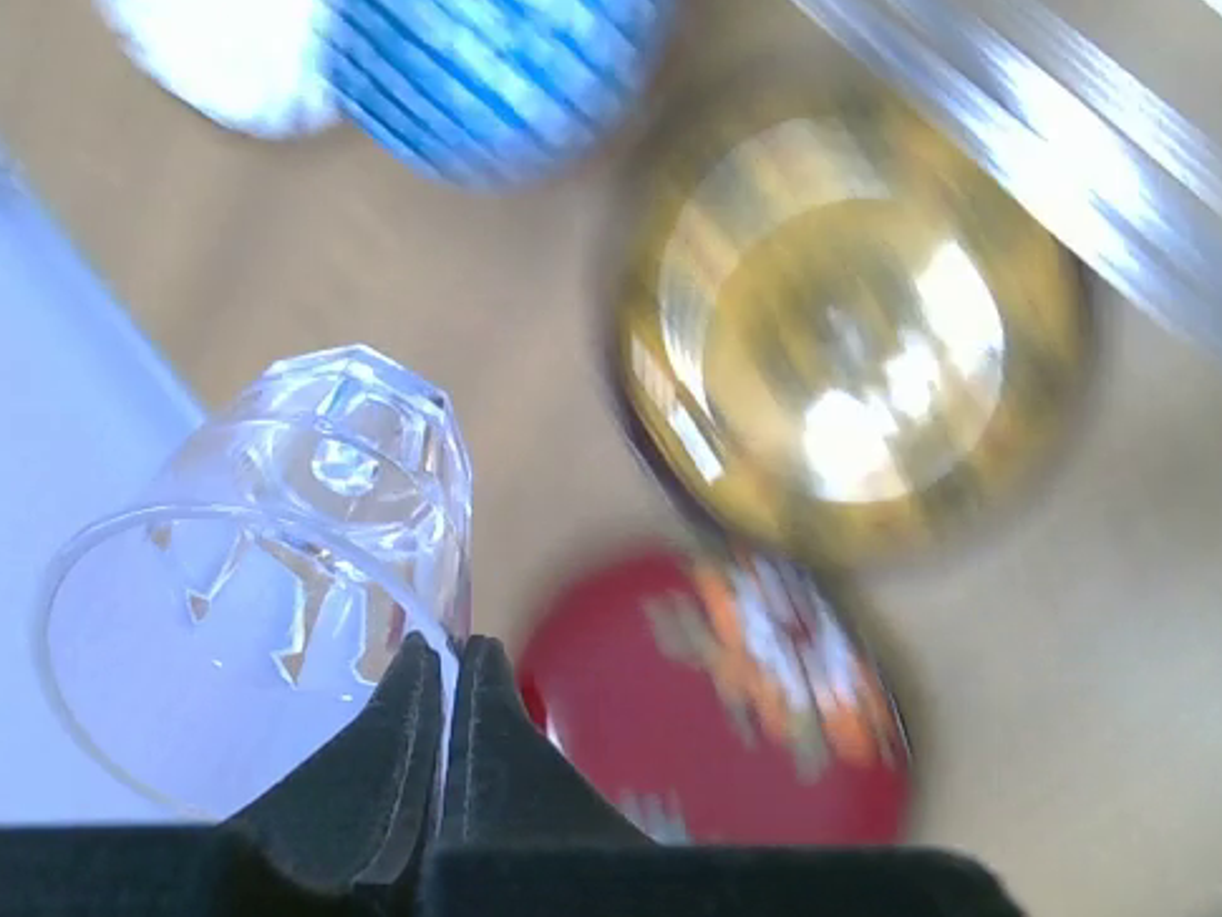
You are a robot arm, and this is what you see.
Tell me if the gold saucer would slide into a 20 in opening without touching the sides. Return a boolean.
Answer: True
